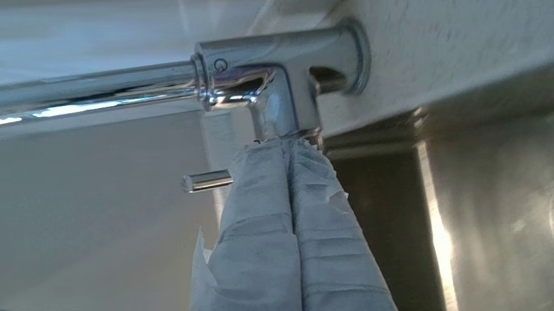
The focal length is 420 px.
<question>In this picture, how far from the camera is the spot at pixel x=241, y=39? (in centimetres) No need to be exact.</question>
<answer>27</answer>
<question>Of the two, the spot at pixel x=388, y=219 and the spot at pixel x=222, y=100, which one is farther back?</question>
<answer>spot at pixel x=388, y=219</answer>
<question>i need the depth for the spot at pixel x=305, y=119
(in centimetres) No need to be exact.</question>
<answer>27</answer>
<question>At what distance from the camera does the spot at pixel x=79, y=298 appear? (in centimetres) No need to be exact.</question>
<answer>61</answer>
